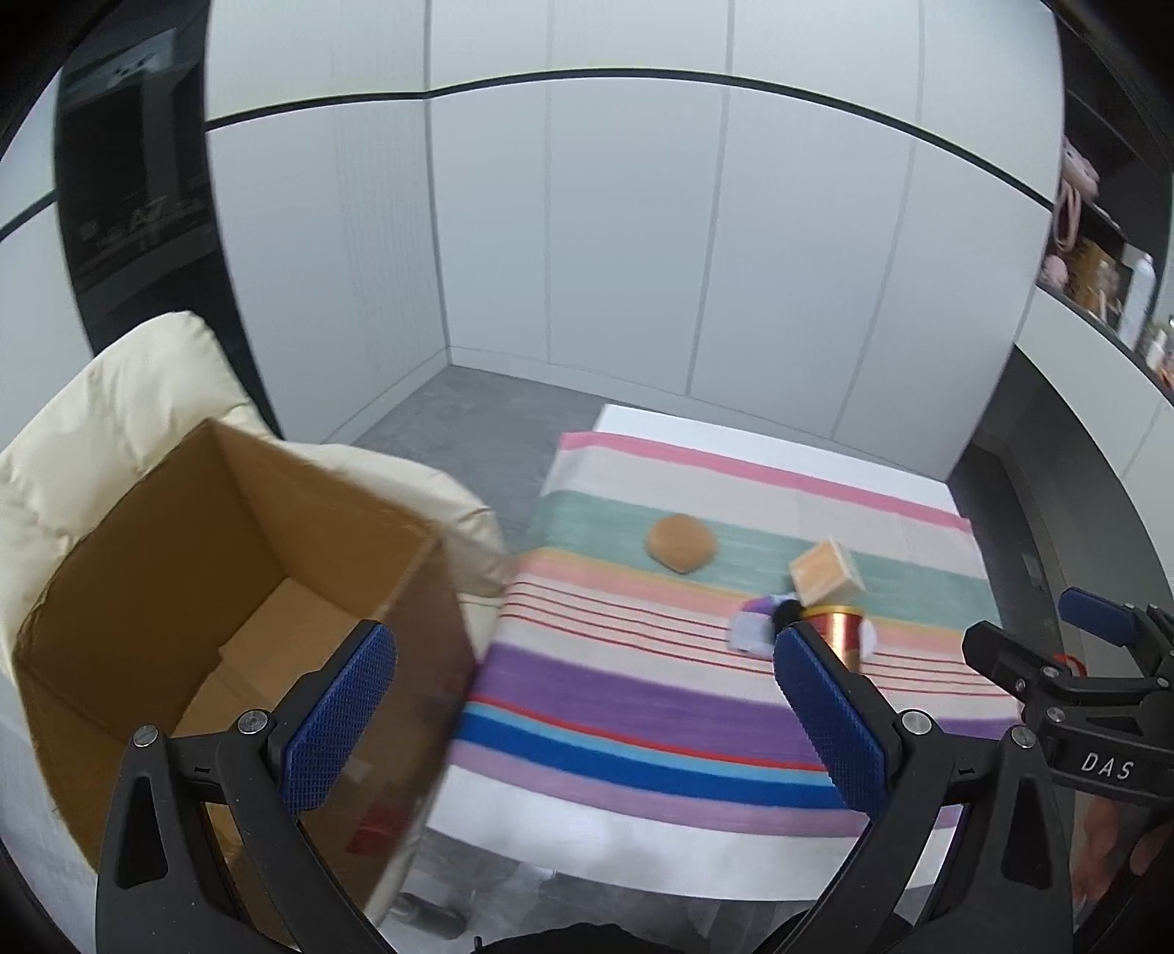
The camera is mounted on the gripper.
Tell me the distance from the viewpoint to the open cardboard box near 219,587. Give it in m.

Somewhere near 0.331 metres.

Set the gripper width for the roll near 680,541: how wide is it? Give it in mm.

Looks like 66 millimetres.

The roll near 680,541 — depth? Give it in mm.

Approximately 427 millimetres.

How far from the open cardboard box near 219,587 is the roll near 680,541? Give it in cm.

That's roughly 46.6 centimetres.

